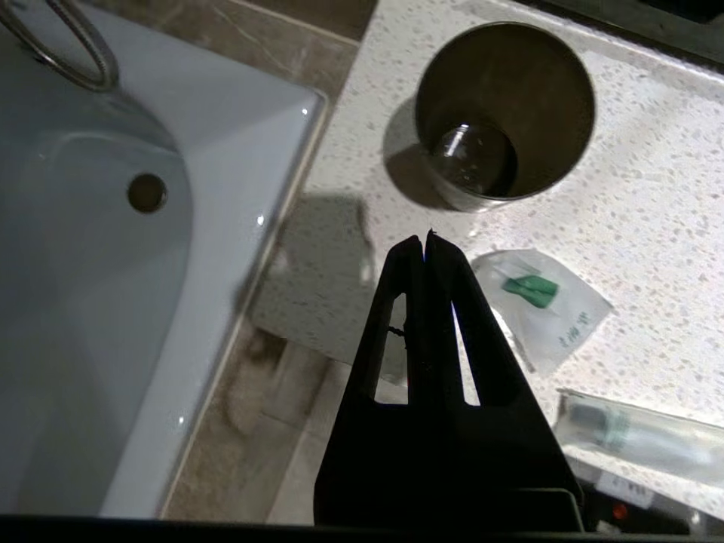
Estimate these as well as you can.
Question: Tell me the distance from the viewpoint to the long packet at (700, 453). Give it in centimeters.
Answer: Around 29.2 cm.

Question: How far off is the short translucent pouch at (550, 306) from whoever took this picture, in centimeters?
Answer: Around 28.6 cm.

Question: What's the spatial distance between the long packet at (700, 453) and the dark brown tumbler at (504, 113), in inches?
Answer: Around 9.7 in.

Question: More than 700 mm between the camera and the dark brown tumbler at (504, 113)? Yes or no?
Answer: No.

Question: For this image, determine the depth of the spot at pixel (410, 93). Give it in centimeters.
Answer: Around 32.3 cm.

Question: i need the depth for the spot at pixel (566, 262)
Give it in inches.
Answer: Around 12.2 in.

